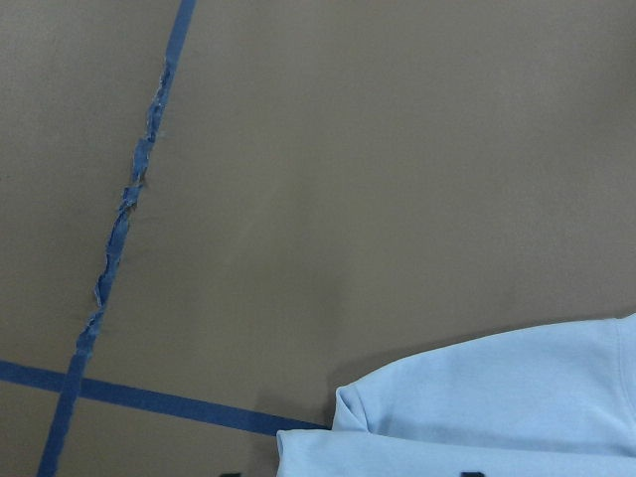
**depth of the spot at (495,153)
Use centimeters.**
27.7

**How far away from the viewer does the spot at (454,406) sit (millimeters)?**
239

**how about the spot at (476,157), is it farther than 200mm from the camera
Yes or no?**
Yes

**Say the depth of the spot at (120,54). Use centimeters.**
29.7

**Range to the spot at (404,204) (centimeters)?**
27.0

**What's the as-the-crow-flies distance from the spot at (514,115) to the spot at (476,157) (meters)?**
0.038

